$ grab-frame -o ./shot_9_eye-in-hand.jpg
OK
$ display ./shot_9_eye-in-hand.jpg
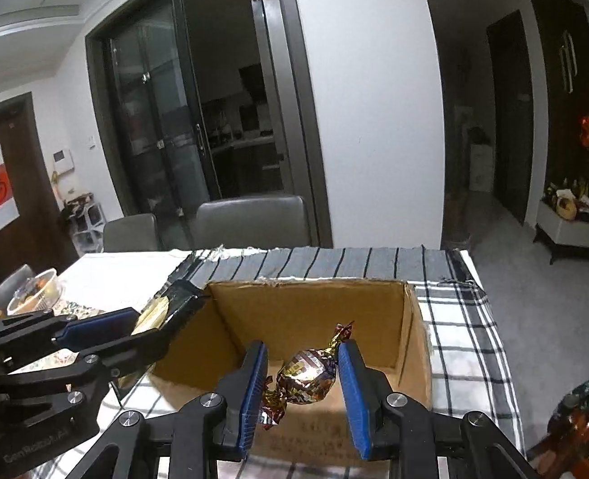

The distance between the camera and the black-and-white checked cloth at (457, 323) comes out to 38 cm.
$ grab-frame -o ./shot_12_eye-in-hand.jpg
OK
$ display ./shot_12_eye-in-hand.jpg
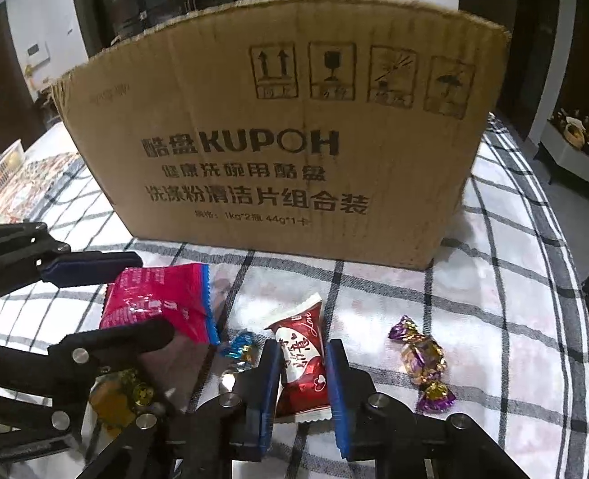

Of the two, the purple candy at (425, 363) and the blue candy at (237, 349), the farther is the blue candy.
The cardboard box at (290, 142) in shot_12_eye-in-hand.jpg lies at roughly 12 cm from the camera.
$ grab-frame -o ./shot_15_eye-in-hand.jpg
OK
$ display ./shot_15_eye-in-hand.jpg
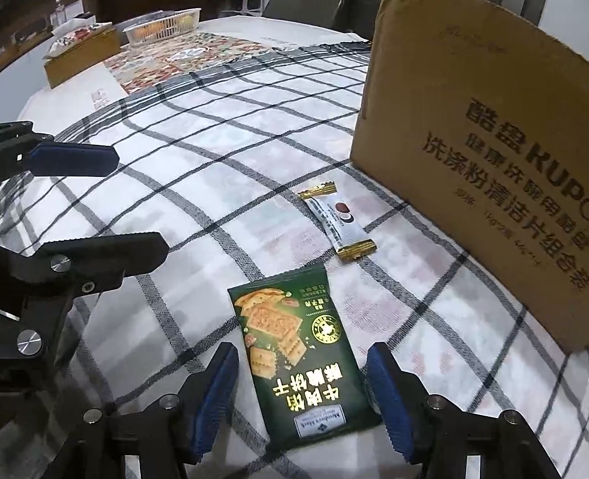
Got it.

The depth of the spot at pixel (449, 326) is 13 cm.
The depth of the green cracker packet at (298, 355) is 11 cm.
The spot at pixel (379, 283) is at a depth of 15 cm.
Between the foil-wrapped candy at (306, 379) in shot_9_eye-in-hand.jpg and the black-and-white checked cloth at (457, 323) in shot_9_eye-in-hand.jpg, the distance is 37 cm.
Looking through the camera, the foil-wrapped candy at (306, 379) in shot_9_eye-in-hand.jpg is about 12 cm away.
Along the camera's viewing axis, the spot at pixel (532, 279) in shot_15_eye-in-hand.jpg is 13 cm out.
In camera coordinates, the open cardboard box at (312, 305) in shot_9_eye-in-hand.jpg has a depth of 30 cm.
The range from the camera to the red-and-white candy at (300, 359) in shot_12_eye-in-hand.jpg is 11 cm.
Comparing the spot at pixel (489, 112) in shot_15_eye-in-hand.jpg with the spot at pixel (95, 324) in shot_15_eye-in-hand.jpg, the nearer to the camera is the spot at pixel (489, 112) in shot_15_eye-in-hand.jpg.
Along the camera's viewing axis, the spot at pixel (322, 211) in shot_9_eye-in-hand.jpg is 147 cm out.
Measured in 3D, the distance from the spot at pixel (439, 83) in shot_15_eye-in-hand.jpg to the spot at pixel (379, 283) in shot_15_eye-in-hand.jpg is 12 cm.
